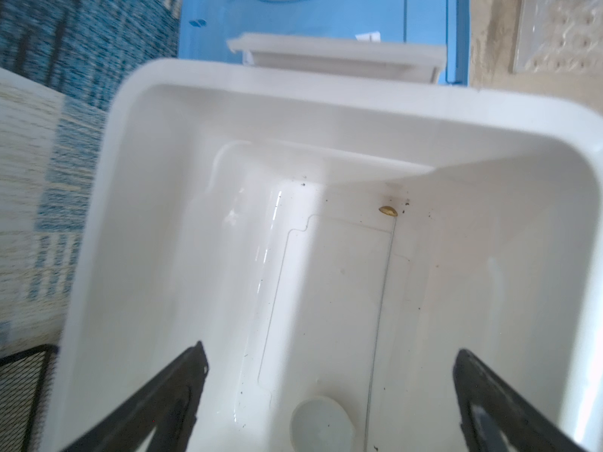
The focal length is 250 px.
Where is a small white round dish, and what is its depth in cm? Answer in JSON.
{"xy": [322, 424], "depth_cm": 25.6}
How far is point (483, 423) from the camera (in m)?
0.079
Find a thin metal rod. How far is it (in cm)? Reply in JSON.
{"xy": [380, 312], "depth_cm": 26.3}
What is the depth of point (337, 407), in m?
0.253
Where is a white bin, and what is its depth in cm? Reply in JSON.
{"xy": [593, 164], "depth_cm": 8.7}
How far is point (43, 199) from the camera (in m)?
0.250
